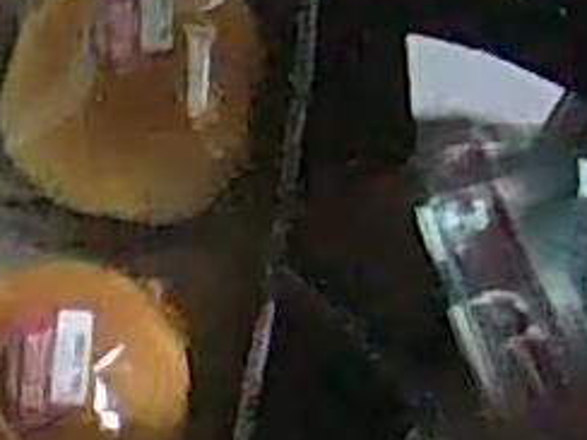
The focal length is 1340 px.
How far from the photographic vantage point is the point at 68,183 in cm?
46.0

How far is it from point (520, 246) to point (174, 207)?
7.84 inches

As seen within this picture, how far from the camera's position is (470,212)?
605mm

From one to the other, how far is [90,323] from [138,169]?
0.061 meters

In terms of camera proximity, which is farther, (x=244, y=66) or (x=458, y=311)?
(x=458, y=311)

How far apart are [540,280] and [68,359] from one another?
252 mm

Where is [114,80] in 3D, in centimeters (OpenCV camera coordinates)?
(-6.2, -4.8, 45.8)

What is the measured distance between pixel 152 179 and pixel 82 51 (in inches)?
1.98

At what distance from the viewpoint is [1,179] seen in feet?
1.505

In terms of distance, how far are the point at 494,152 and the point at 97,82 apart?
226 millimetres

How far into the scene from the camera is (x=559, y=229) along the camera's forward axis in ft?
1.988

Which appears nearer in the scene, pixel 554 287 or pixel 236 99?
pixel 236 99

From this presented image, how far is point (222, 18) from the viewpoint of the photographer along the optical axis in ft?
1.523

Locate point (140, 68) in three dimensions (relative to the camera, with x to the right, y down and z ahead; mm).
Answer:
(-53, -52, 459)

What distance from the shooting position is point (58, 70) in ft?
1.510

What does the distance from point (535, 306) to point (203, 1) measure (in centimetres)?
21.9

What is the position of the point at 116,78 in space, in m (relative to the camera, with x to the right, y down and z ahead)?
(-0.061, -0.049, 0.457)

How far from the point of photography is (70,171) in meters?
0.459

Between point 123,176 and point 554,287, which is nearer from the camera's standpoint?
point 123,176

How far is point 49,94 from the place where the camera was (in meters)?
0.457

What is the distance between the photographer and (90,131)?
18.02 inches
